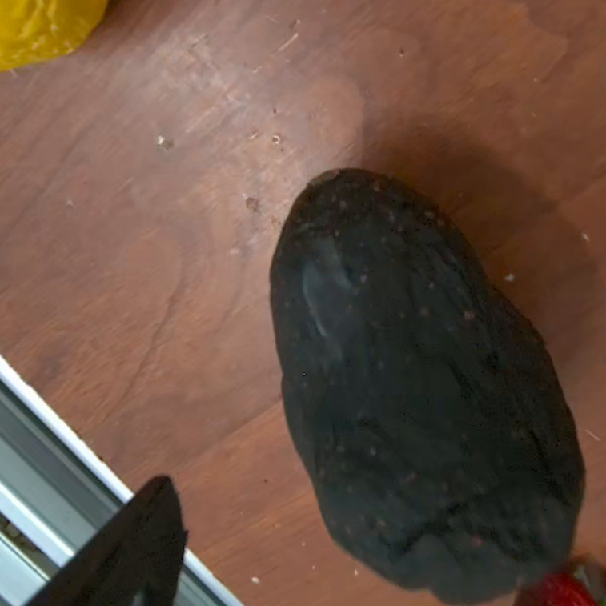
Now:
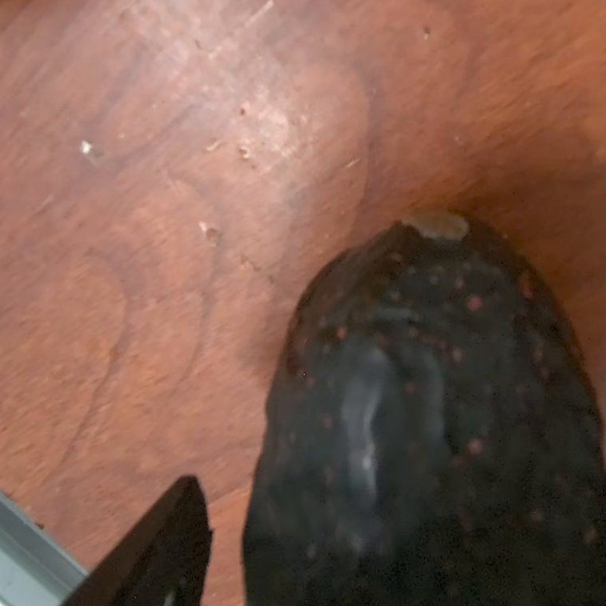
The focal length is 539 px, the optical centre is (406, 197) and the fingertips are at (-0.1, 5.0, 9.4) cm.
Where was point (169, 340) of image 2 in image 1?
[215, 287]
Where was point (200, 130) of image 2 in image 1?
[244, 125]
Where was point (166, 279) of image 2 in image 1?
[214, 239]
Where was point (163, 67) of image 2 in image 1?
[220, 81]
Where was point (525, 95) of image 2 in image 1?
[469, 93]
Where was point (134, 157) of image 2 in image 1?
[195, 146]
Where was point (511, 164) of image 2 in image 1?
[462, 141]
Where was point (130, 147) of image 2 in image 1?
[193, 139]
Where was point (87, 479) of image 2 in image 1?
[143, 412]
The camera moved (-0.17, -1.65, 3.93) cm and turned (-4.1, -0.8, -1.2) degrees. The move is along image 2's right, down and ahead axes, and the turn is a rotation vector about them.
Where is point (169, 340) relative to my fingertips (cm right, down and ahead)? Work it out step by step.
Same point in image 1: (215, 287)
Lens distortion: small
With the camera's turn undone = (215, 287) rotated by (4.1, 0.8, 1.2) degrees = (224, 244)
Shift in y = 244 - 340 = -96 px
Pixels from centre = 244 - 197 = 47 px
Depth = (focal length * move down - pixels from centre * move ahead) / shift = (539 * (-1.65) - 47 * 3.93) / (-96) = (-889.35 - 184.71) / (-96) = -1074.06 / (-96) = 11.2 cm
Right of the camera = (x - centre x) * depth / focal length = (169 - 406) * 11.2 / 539 = -4.9 cm
Down from the camera = (y - centre y) * depth / focal length = (340 - 197) * 11.2 / 539 = 3.0 cm
From the fingertips = (right, down, depth) - fingertips = (-4.9, 3.0, 11.2) - (-0.1, 5.0, 9.4) = (-4.8, -2.0, 1.8) cm
Would the fingertips close on that exact spot? no
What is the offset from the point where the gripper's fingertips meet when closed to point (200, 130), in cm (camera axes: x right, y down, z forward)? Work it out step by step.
Same point in image 1: (244, 125)
Lens distortion: small
With the camera's turn undone = (244, 125) rotated by (4.1, 0.8, 1.2) degrees = (252, 82)
Shift in x = 252 - 200 = 52 px
Pixels from centre = 252 - 406 = -154 px
Depth = (focal length * move right - pixels from centre * move ahead) / shift = (539 * (-0.17) - (-154) * 3.93) / 52 = (-91.63 - (-605.22)) / 52 = 513.59 / 52 = 9.9 cm
Right of the camera = (x - centre x) * depth / focal length = (200 - 406) * 9.9 / 539 = -3.8 cm
Down from the camera = (y - centre y) * depth / focal length = (130 - 197) * 9.9 / 539 = -1.2 cm
From the fingertips = (right, down, depth) - fingertips = (-3.8, -1.2, 9.9) - (-0.1, 5.0, 9.4) = (-3.7, -6.2, 0.5) cm
Would the fingertips close on that exact spot? no
